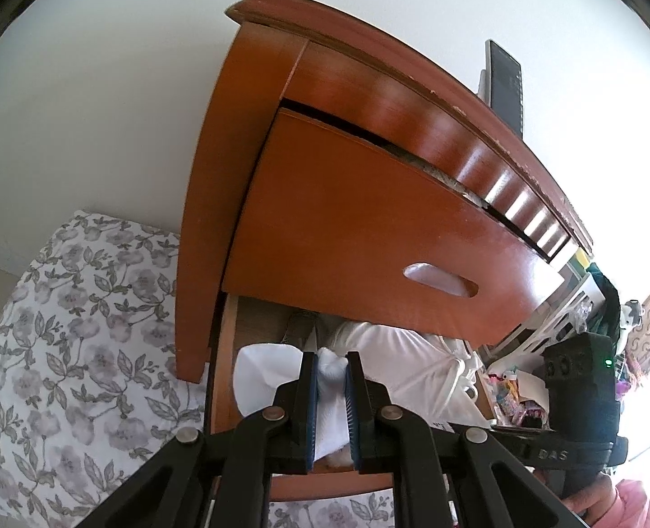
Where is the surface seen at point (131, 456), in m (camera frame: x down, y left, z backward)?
(0.264, 0.279, -0.245)

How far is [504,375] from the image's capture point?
73.3cm

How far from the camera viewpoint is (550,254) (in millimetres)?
287

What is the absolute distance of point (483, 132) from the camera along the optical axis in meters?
0.157

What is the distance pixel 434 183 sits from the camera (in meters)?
0.185

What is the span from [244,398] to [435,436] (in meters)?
0.076

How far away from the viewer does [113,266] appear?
454mm

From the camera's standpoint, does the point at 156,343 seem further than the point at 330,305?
Yes

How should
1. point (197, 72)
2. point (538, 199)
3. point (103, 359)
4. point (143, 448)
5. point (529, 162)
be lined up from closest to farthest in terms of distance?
point (529, 162), point (538, 199), point (143, 448), point (103, 359), point (197, 72)

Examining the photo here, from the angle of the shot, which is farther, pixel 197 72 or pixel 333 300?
pixel 197 72

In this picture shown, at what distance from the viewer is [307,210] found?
0.619 ft

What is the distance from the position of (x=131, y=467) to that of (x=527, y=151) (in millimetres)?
581

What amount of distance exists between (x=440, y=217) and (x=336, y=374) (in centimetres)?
15.1

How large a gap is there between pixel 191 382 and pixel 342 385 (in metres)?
0.381

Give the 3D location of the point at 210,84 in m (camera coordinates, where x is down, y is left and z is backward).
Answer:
(-0.354, 0.220, -0.422)

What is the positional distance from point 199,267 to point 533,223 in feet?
1.172

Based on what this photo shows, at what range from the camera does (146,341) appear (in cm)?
39.2

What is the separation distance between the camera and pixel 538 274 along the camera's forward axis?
10.07 inches

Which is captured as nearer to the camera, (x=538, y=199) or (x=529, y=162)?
(x=529, y=162)

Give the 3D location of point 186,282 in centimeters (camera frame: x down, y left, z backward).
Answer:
(1.6, 13.6, -24.8)

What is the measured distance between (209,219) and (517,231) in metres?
0.313

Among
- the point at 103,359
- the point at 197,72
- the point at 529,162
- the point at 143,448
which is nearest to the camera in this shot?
the point at 529,162

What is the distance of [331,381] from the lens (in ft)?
0.344
